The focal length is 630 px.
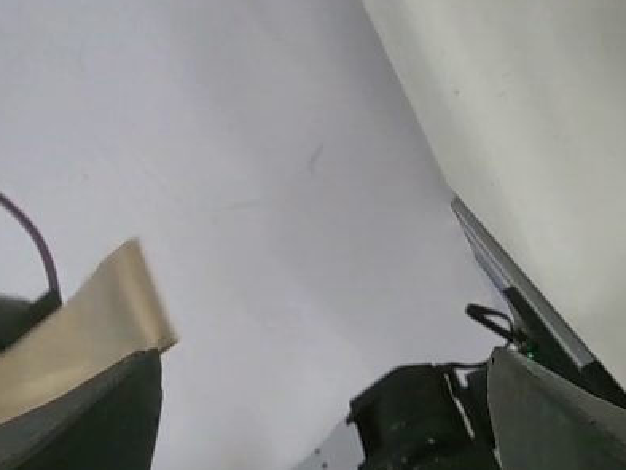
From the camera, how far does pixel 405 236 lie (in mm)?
732

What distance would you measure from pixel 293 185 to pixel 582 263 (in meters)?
0.466

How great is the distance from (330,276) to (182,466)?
346 millimetres

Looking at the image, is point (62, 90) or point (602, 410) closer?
point (602, 410)

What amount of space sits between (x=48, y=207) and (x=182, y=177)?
159mm

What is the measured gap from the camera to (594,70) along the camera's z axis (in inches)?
6.85

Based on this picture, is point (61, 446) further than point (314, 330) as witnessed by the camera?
No

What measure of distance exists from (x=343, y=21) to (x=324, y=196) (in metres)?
0.185

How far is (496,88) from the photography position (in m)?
0.277

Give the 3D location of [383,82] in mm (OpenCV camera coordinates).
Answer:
(75, -161, 676)

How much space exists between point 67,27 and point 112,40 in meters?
0.045

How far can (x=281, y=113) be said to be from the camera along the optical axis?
68.7cm

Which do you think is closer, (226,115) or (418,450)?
(418,450)

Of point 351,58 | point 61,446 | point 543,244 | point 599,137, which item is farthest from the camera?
point 351,58

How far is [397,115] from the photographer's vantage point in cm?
68.7

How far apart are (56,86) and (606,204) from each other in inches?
24.14

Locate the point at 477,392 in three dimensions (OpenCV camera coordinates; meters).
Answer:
(0.117, 0.113, 0.434)

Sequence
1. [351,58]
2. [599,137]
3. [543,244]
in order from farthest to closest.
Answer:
[351,58] → [543,244] → [599,137]

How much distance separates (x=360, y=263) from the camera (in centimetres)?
74.3

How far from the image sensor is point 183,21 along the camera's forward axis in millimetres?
657

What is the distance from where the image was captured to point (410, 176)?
71.0 cm

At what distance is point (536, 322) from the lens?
0.460 metres

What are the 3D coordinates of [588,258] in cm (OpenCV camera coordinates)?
(11.7, 1.0, 26.1)
